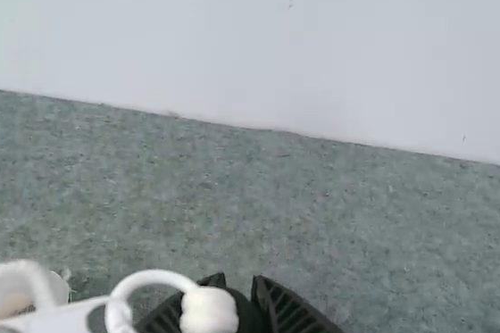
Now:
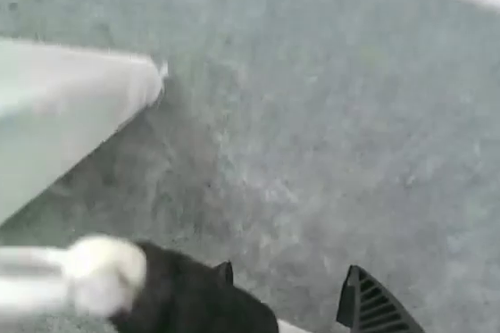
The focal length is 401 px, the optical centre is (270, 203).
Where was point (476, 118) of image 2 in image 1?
[373, 237]
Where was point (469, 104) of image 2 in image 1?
[364, 226]
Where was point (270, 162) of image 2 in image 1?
hidden
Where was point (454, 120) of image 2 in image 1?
[353, 245]
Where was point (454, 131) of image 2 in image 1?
[355, 255]
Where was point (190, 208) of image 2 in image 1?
out of view
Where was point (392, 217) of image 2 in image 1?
out of view
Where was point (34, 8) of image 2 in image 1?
out of view
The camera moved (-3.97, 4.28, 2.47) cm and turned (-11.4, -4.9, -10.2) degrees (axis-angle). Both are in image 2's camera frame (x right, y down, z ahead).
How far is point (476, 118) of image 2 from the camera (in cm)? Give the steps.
Same point in image 1: (373, 237)
Lens distortion: small
Corrected for the turn = (373, 237) rotated by (11.4, 4.9, 10.2) degrees = (409, 178)
Parallax in x = 409 - 476 = -67 px
Pixels from centre = 409 - 270 = 139 px
Depth = (focal length × move right - pixels from centre × move ahead) / parallax = (401 × (-3.97) - 139 × 2.47) / (-67) = (-1591.97 - 343.33) / (-67) = -1935.3 / (-67) = 28.9 cm
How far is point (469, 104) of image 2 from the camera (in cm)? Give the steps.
Same point in image 1: (364, 226)
Lens distortion: small
Corrected for the turn = (364, 226) rotated by (11.4, 4.9, 10.2) degrees = (403, 166)
Parallax in x = 403 - 469 = -66 px
Pixels from centre = 403 - 270 = 133 px
Depth = (focal length × move right - pixels from centre × move ahead) / parallax = (401 × (-3.97) - 133 × 2.47) / (-66) = (-1591.97 - 328.51) / (-66) = -1920.48 / (-66) = 29.1 cm
